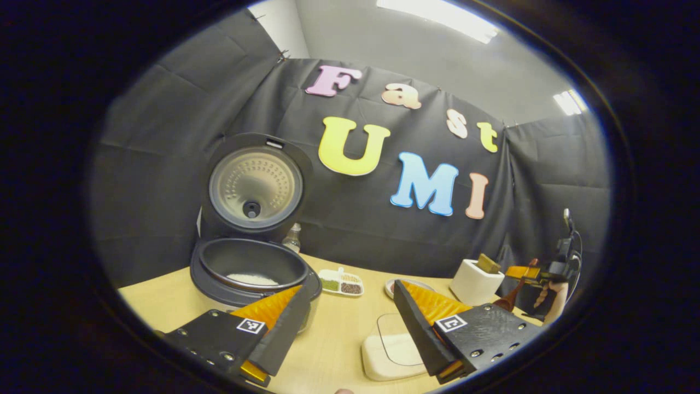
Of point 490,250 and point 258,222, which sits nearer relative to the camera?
point 258,222

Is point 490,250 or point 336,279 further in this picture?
point 490,250

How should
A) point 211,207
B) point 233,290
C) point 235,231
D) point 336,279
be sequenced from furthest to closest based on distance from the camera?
1. point 336,279
2. point 235,231
3. point 211,207
4. point 233,290

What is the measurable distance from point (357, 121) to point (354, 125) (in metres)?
0.039

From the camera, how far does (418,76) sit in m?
0.919

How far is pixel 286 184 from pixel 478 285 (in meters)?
0.753

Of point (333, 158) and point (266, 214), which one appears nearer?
point (266, 214)

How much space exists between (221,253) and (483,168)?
1.355 m

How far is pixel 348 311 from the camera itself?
40.7 centimetres

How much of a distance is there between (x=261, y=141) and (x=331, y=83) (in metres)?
0.947

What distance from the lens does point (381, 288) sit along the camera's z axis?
1.983ft

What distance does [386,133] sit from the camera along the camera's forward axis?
0.877 metres

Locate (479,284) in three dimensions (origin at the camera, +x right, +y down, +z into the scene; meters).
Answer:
(0.481, 0.353, 0.443)

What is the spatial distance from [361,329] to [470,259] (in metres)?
0.987

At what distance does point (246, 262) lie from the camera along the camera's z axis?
0.333 m

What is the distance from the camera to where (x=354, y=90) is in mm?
895

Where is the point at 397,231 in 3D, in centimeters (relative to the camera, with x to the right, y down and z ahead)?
(24.7, 17.8, 87.9)

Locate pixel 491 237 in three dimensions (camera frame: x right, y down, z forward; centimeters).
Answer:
(100.5, 29.4, 91.6)

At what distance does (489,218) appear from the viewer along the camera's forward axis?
2.955ft

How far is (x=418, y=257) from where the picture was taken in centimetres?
88.9

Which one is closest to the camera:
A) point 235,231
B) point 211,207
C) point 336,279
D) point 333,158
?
point 211,207

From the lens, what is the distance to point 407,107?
882 millimetres

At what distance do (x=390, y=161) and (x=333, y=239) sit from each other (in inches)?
21.56
